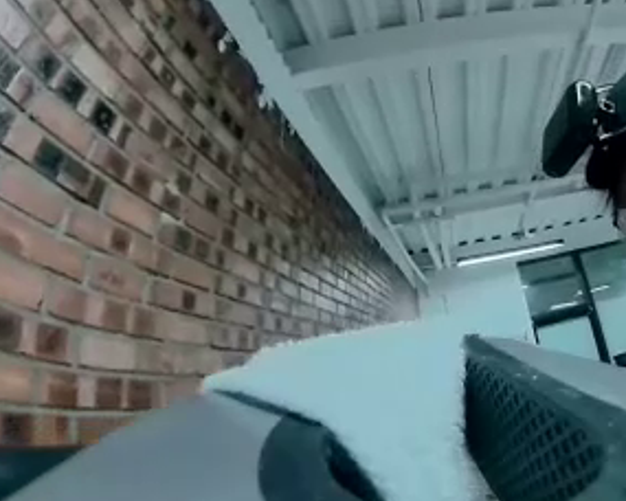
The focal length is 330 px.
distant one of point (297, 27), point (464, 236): point (464, 236)
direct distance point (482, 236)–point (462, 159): 146 cm
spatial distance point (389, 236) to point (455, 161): 86 cm
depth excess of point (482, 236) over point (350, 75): 198 cm
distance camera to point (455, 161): 223 cm
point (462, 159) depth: 220 cm
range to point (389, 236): 278 cm
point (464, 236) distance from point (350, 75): 255 cm
